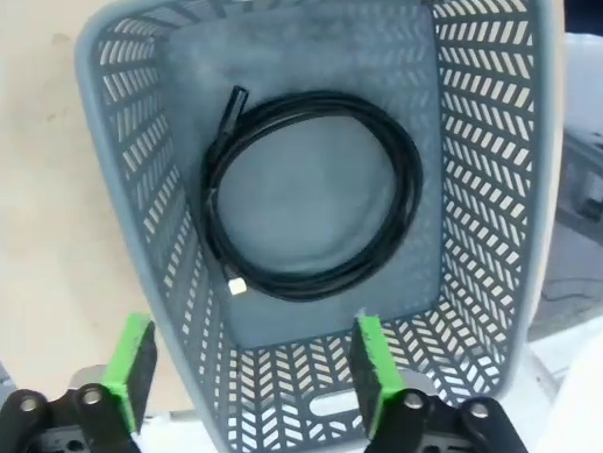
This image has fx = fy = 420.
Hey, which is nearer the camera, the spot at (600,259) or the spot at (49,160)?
the spot at (49,160)

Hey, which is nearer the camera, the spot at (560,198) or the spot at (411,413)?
the spot at (411,413)

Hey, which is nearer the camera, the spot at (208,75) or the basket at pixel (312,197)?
the spot at (208,75)

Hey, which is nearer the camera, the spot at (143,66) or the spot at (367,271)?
the spot at (143,66)

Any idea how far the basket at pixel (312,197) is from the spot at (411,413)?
24.6 cm

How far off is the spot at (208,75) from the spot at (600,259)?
192.0 cm

